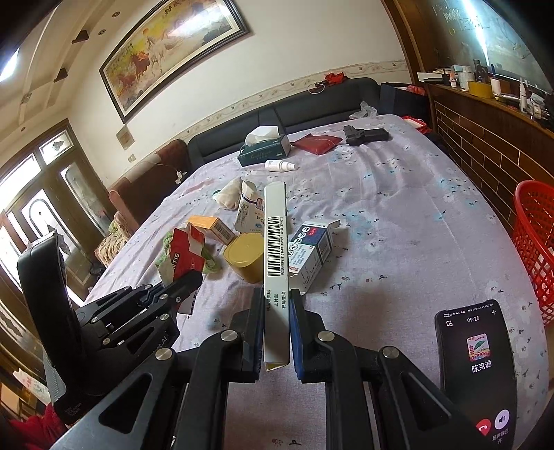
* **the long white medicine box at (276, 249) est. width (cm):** 1.4
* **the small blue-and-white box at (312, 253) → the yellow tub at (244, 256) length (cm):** 8.6
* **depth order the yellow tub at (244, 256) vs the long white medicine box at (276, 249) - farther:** yellow tub
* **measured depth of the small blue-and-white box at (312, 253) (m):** 0.217
